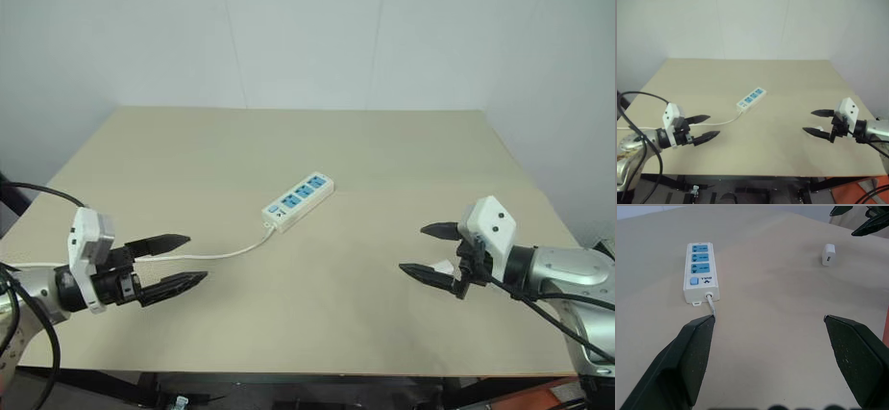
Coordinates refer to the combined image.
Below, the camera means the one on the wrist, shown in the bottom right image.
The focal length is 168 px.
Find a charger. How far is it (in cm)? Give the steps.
Location: (828, 254)
Endpoints: (828, 243), (828, 266)
Span in pixels = 266 - 243 = 23 px
Actual span: about 5.4 cm
Depth = focal length * actual span / span in pixels = 168 * 5.4 / 23 = 39.4 cm
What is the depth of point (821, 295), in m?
0.332
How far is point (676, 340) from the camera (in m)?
0.066
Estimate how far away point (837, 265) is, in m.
0.422
